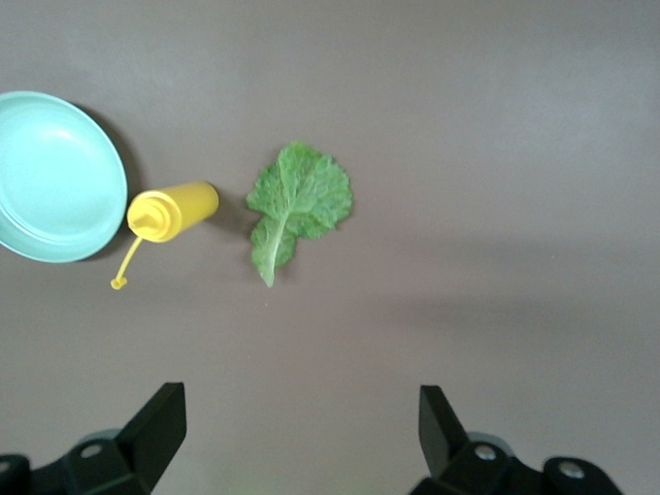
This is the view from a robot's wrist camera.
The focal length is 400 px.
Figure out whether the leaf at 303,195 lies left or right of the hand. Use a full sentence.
Horizontally, the leaf at 303,195 is offset from the gripper to the left.
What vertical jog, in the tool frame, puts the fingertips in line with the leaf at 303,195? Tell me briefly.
Move the gripper 3 in up.
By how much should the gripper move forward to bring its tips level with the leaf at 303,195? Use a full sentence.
The approach-axis offset between the TCP and the leaf at 303,195 is 13 in.
